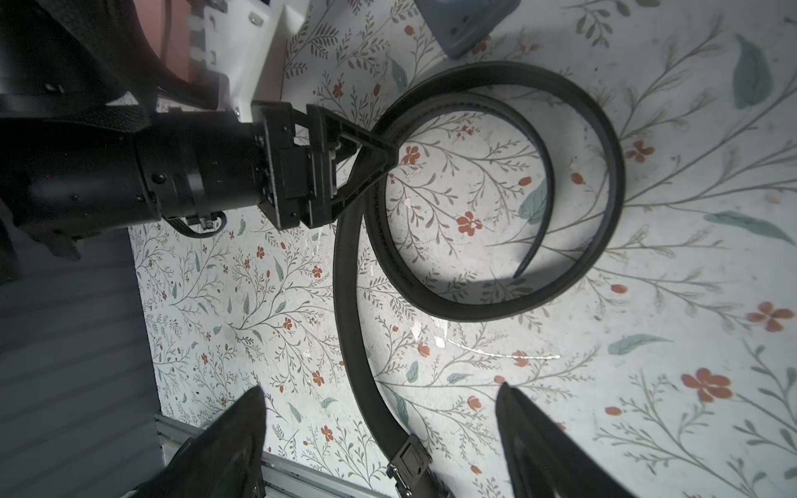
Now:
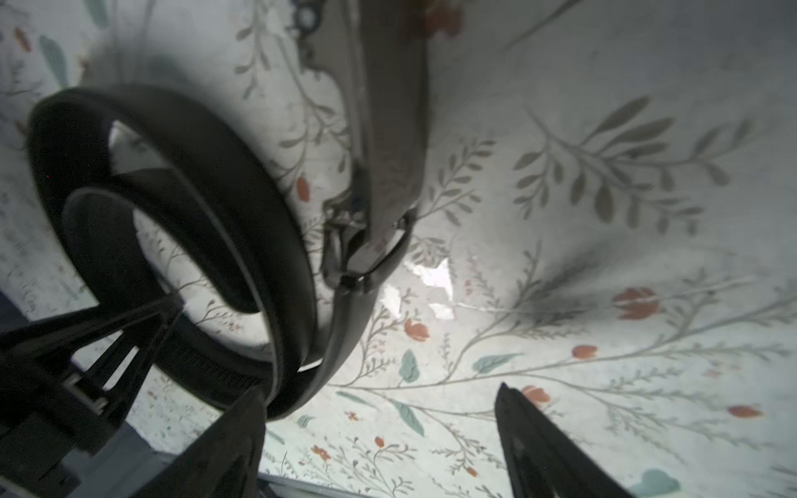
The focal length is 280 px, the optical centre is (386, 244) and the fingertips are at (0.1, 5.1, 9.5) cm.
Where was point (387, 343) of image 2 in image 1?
[406, 354]
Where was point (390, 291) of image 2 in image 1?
[417, 324]
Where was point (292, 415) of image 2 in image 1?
[320, 394]
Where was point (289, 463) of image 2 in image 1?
[294, 442]
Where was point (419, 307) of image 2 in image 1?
[428, 337]
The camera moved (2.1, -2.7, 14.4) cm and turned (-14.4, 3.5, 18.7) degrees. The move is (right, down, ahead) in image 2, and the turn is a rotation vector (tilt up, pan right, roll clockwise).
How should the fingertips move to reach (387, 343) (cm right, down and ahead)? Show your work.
In image 1: (406, 354)
Lens distortion: small
With the camera's turn undone = (406, 354) rotated by (14.4, -3.5, -18.7) degrees = (409, 271)
Shift in y = 271 - 343 = -72 px
Pixels from centre = 271 - 244 = 27 px
Depth = (focal length * move down - pixels from centre * move ahead) / shift = (280 * (-2.7) - 27 * 14.4) / (-72) = (-756 - 388.8) / (-72) = -1144.8 / (-72) = 15.9 cm
Right of the camera ≈ 0.1 cm
Down from the camera ≈ 5.2 cm
From the fingertips = (right, down, depth) - fingertips = (0.1, 5.2, 15.9) - (0.1, 5.1, 9.5) = (0.0, 0.1, 6.4) cm
Would the fingertips close on that exact spot? no
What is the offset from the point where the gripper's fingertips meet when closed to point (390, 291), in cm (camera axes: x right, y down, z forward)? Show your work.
In image 1: (417, 324)
Lens distortion: small, but non-square pixels can throw off triangulation
Depth ≈ 13.3 cm
Right of the camera = (x - centre x) * depth / focal length = (390 - 386) * 13.3 / 280 = 0.2 cm
Down from the camera = (y - centre y) * depth / focal length = (291 - 244) * 13.3 / 280 = 2.2 cm
From the fingertips = (right, down, depth) - fingertips = (0.2, 2.2, 13.3) - (0.1, 5.1, 9.5) = (0.1, -2.9, 3.8) cm
Would the fingertips close on that exact spot? no
